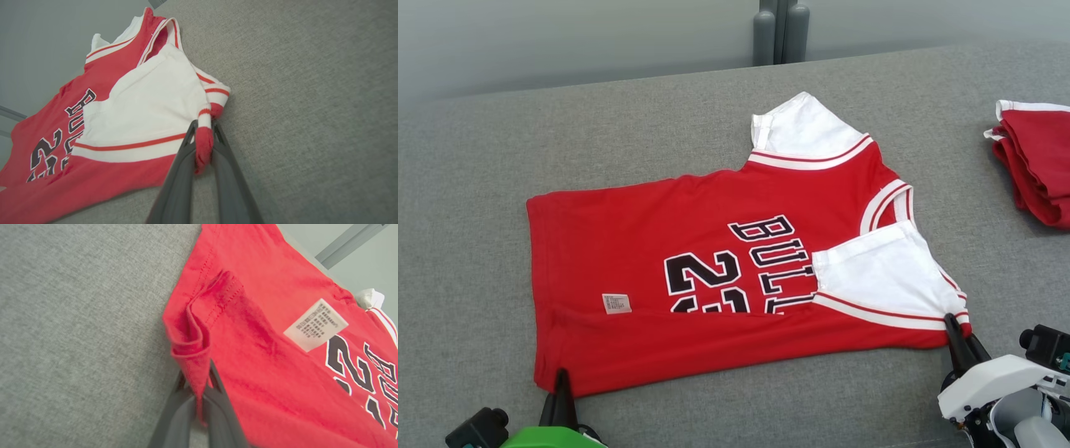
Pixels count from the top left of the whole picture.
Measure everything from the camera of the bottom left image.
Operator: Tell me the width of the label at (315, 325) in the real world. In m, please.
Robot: 0.032
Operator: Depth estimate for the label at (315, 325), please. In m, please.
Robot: 0.134
